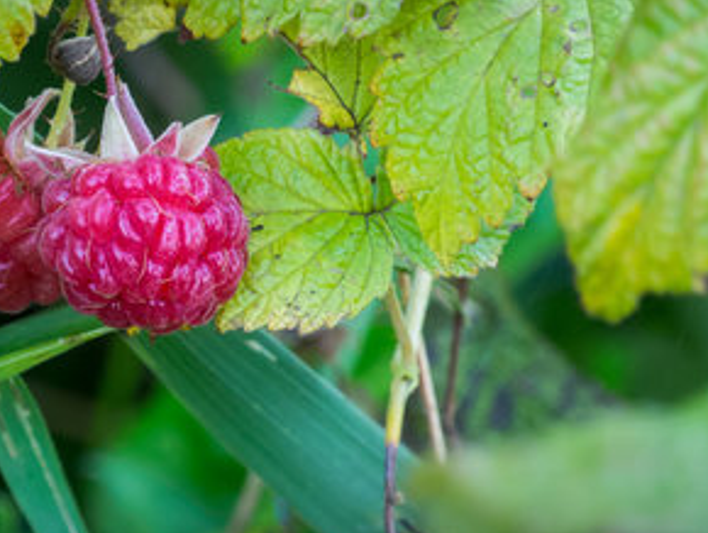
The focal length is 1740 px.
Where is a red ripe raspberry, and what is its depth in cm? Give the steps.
Location: (145, 240)
Edge pixels: (42, 231), (245, 250)
Size in pixels = sqrt((245 - 42)**2 + (250 - 231)**2) = 204 px
Actual size ~ 1.7 cm
Distance = focal length * actual size / size in pixels = 1740 * 1.7 / 204 = 14.5 cm
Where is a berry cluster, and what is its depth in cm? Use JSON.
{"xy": [91, 223], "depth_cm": 14.6}
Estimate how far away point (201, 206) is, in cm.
14.8
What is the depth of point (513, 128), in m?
0.15
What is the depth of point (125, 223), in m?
0.14
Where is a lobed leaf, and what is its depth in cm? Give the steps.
Location: (323, 233)
Edge pixels: (245, 211), (491, 265)
Size in pixels = sqrt((491 - 245)**2 + (265 - 211)**2) = 252 px
Actual size ~ 2.3 cm
Distance = focal length * actual size / size in pixels = 1740 * 2.3 / 252 = 15.9 cm
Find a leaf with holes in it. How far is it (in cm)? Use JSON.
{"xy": [489, 91], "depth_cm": 15.0}
